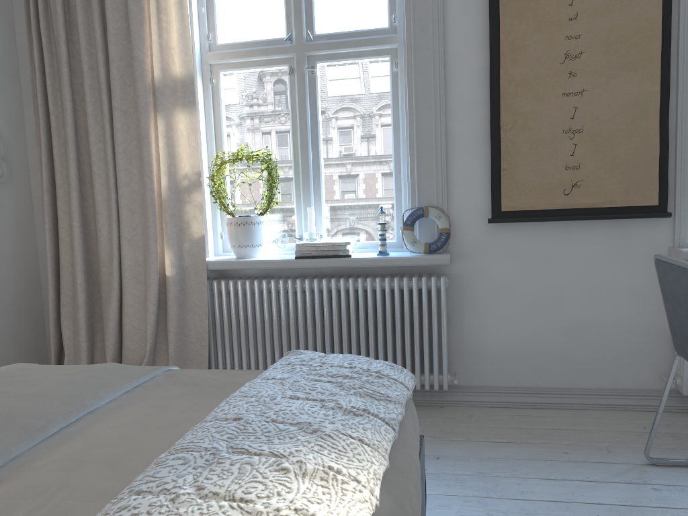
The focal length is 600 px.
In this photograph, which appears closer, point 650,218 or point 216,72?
point 650,218

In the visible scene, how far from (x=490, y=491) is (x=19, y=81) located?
309 centimetres

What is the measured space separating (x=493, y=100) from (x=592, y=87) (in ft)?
1.40

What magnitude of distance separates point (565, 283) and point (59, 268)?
2.50 m

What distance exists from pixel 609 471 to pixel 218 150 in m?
2.34

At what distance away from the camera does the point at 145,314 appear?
9.62 feet

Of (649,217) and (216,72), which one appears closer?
(649,217)

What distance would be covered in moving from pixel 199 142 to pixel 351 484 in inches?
96.6

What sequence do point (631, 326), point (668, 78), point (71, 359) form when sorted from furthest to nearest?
point (71, 359) > point (631, 326) > point (668, 78)

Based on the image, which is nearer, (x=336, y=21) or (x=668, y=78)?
(x=668, y=78)

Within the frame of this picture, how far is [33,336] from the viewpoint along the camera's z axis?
327cm

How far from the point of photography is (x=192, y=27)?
9.82 feet

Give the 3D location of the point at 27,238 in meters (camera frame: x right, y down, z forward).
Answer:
(-1.72, -0.16, 3.24)

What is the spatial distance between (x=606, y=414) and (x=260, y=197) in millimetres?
1992

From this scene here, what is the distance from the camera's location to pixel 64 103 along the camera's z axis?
286cm

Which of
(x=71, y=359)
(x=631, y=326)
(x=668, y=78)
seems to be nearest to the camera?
(x=668, y=78)

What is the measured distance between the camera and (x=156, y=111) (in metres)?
2.89

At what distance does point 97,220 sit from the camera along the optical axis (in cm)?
293

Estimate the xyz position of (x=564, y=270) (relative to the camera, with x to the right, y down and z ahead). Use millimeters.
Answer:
(1029, 7, 2787)

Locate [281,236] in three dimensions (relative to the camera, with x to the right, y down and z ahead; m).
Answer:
(-0.33, -0.17, 3.16)

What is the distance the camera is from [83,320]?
2.91m

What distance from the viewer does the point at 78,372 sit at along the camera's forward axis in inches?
64.0

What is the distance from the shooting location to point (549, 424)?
103 inches
